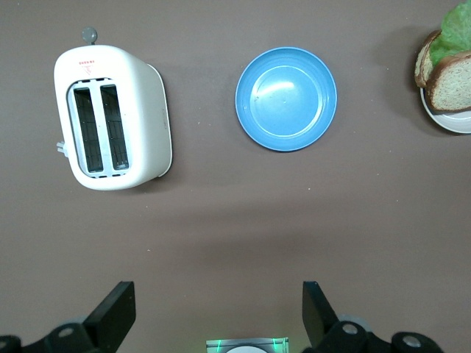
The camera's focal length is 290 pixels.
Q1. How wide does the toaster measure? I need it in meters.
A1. 0.184 m

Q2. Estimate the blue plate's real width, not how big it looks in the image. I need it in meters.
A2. 0.197 m

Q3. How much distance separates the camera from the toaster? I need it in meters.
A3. 0.454 m

